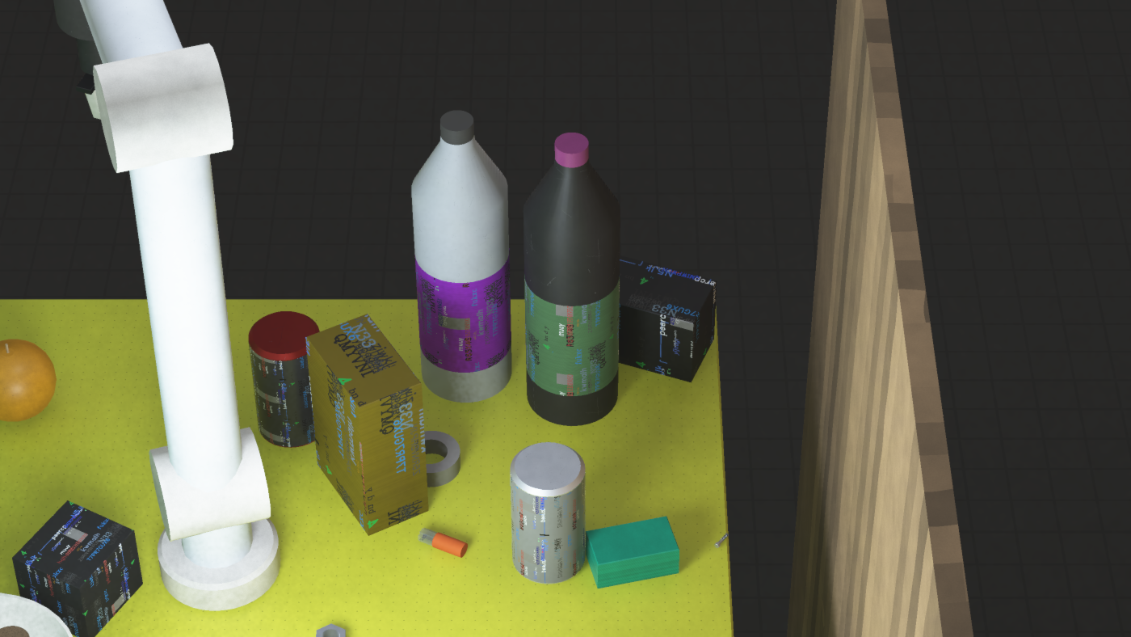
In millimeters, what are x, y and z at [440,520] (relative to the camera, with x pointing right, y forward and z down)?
(-115, 2504, 185)

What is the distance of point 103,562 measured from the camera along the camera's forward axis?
2371 mm

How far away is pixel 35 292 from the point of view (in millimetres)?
3854

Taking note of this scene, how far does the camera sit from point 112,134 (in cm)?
202.8

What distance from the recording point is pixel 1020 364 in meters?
3.738

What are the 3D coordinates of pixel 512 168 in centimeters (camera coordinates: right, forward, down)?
(-7.9, 405.0, -22.3)

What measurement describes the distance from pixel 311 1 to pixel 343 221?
543 millimetres

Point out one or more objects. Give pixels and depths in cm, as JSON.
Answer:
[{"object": "box", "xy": [80, 568], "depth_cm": 236.6}]

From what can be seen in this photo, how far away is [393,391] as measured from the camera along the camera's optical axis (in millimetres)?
2392

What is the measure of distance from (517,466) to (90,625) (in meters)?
0.399

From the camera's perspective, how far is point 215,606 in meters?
2.416

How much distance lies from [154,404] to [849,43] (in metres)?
0.759

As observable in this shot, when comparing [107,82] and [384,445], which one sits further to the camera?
[384,445]

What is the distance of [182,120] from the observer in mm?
2040

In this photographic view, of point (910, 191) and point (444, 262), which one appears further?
point (444, 262)

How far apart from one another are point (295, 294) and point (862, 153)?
5.606 ft

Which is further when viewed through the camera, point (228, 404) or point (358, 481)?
point (358, 481)

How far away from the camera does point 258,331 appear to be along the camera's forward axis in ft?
8.244
